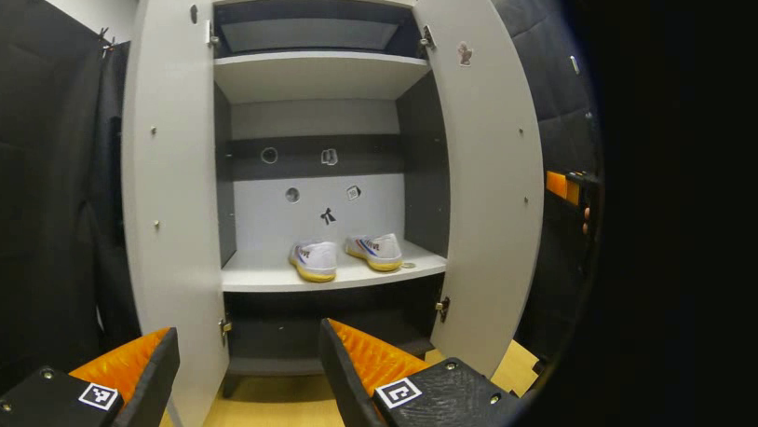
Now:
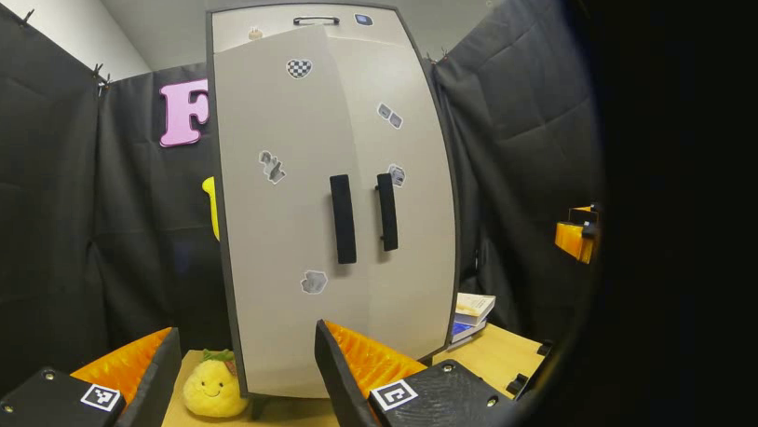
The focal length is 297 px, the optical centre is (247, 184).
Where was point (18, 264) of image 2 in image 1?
[9, 221]
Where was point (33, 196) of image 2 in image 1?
[28, 154]
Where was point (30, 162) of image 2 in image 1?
[26, 122]
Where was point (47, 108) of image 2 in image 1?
[46, 70]
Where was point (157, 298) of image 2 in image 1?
hidden
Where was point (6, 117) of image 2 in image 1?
[5, 78]
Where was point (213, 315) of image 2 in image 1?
hidden
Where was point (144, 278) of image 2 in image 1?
hidden
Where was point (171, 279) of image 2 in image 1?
hidden
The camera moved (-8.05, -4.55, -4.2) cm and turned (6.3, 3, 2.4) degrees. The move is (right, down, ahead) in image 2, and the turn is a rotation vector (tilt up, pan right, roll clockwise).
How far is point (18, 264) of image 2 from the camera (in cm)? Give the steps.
Same point in image 1: (9, 221)
Lens distortion: too large to triangulate
Depth by eye ≈ 78.8 cm
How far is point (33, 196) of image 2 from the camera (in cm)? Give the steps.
Same point in image 1: (28, 154)
Lens distortion: too large to triangulate
Depth by eye ≈ 92.9 cm
